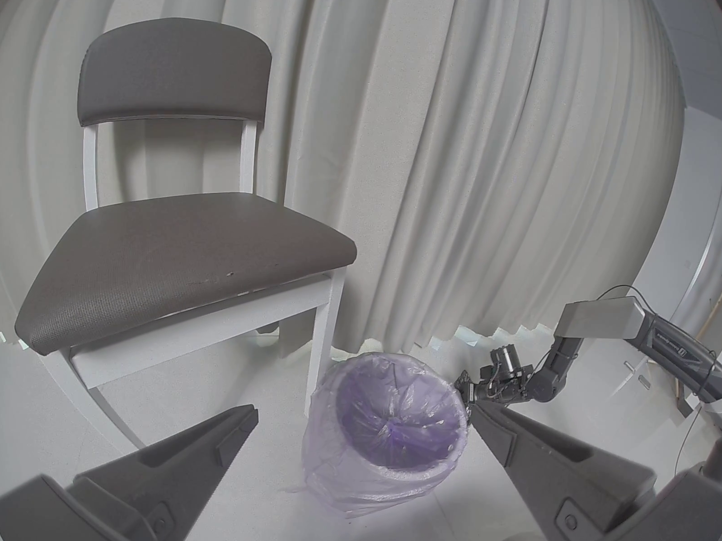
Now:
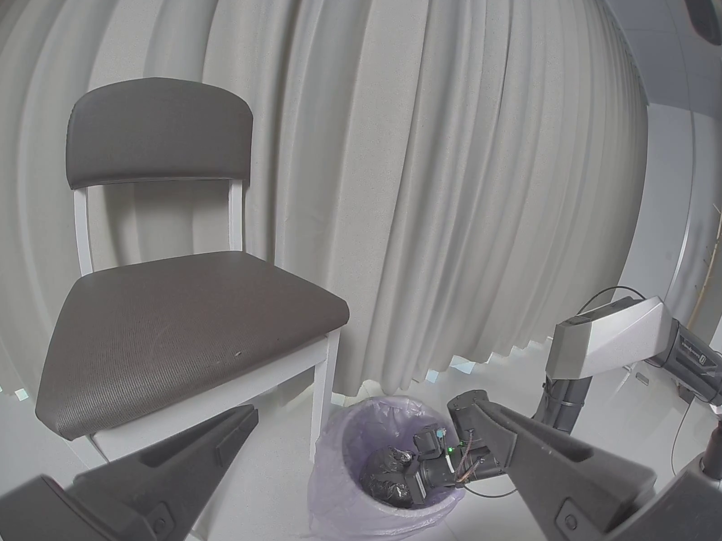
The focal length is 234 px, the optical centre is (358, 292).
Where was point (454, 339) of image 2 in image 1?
[462, 307]
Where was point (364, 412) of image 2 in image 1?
[363, 366]
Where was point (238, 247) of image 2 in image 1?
[248, 188]
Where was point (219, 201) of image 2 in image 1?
[231, 142]
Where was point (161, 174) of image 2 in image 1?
[172, 110]
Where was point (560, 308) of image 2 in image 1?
[573, 295]
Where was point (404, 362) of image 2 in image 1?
[409, 325]
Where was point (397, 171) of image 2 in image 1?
[420, 120]
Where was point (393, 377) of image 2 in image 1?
[396, 338]
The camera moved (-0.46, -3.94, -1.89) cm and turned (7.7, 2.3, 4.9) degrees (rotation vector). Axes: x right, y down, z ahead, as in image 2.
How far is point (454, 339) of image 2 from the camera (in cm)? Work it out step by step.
Match in image 1: (462, 307)
Lens distortion: small
With the camera's turn undone = (462, 307) rotated by (-7.7, -2.3, -4.9) degrees = (455, 330)
Shift in y = 330 − 339 = -9 px, too small to triangulate
Depth by eye ≈ 80.8 cm
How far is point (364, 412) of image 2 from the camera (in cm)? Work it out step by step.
Match in image 1: (363, 366)
Lens distortion: too large to triangulate
Depth by eye ≈ 41.1 cm
